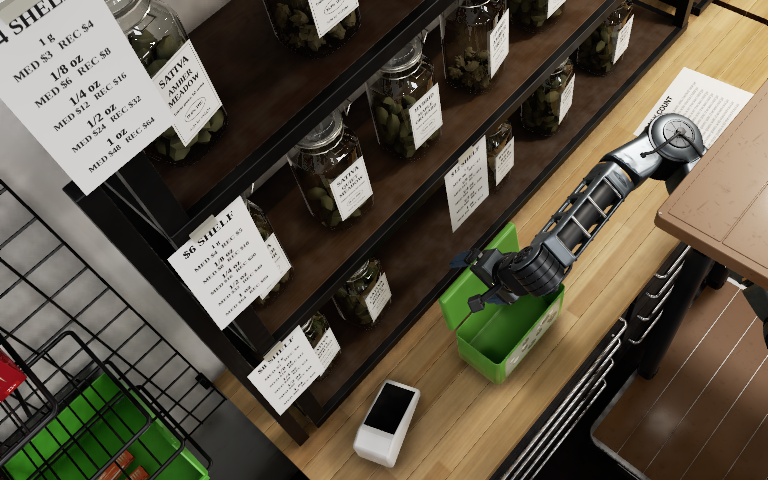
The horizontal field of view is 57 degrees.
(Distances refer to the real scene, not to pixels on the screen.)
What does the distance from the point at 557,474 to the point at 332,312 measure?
1072 mm

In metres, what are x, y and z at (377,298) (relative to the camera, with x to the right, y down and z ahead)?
(-0.014, 0.130, 1.586)

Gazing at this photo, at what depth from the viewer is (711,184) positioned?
114.7 cm

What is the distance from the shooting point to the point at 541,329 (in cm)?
158.1

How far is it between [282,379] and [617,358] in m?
1.29

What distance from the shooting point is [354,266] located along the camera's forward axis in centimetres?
129.7

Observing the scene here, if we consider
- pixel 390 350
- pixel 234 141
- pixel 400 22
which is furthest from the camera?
pixel 390 350

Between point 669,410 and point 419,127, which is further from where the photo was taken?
point 669,410

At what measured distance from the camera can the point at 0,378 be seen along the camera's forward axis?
83.0 centimetres

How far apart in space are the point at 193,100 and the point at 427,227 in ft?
3.21

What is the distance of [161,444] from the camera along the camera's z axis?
134.6cm

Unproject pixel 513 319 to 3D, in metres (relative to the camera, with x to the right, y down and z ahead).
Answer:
(0.302, 0.185, 1.658)

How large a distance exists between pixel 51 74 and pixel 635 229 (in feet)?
4.68

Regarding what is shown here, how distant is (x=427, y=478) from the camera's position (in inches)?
59.18

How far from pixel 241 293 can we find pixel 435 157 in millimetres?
512

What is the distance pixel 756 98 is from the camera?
122.2 centimetres

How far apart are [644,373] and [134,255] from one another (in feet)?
5.97

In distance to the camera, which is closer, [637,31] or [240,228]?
[240,228]

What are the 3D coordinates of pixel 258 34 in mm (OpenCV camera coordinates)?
(-187, -306, 1061)

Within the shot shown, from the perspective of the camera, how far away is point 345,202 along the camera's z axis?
49.64 inches

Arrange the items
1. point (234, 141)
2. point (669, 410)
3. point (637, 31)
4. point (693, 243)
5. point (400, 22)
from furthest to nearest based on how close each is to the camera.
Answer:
point (669, 410), point (637, 31), point (693, 243), point (400, 22), point (234, 141)

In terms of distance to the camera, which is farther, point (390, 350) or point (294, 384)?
point (390, 350)

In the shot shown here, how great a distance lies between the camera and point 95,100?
0.70m
